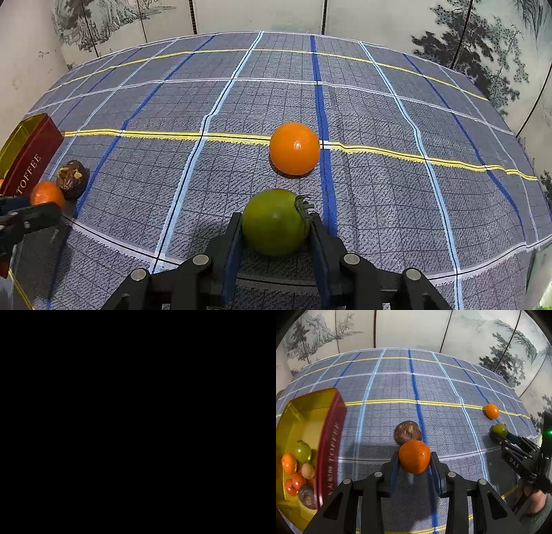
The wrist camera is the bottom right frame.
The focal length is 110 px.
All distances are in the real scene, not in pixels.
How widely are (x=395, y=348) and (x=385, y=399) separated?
1.067 feet

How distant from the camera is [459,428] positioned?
184 millimetres

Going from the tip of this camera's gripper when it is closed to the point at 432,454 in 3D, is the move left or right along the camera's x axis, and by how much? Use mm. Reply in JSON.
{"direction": "right", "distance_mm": 20}

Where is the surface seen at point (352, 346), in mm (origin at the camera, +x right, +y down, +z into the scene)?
(-520, -676, 596)

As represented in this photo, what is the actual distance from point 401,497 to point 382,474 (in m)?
0.068

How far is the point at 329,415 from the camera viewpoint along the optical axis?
10.9cm

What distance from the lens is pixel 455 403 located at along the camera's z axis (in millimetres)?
217

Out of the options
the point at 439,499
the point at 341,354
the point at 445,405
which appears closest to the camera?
the point at 439,499

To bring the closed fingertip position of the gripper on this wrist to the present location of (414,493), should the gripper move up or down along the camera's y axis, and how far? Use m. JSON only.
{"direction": "down", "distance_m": 0.053}

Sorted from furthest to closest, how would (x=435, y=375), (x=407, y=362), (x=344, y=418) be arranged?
(x=407, y=362) > (x=435, y=375) > (x=344, y=418)

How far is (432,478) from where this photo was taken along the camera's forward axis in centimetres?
13.2

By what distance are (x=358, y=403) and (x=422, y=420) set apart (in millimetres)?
128

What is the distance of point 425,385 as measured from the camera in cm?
23.4

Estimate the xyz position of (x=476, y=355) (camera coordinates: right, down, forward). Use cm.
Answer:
(48.4, -55.6, 58.1)

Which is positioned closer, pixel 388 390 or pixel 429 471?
pixel 429 471

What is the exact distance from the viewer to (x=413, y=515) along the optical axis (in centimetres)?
10.1

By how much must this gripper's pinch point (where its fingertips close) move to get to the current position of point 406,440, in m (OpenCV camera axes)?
(-0.010, -0.016, 0.008)

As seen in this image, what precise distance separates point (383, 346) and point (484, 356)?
2.557 ft

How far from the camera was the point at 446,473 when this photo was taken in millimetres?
78

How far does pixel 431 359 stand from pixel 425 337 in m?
0.436

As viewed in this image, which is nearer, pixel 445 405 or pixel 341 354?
pixel 445 405

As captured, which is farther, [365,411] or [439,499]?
[365,411]

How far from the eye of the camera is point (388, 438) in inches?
6.11

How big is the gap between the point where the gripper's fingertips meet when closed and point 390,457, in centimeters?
3.5

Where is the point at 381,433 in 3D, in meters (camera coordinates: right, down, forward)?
(-0.050, 0.010, 0.158)

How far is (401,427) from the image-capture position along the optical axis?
145 mm

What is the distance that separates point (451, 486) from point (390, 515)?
0.315ft
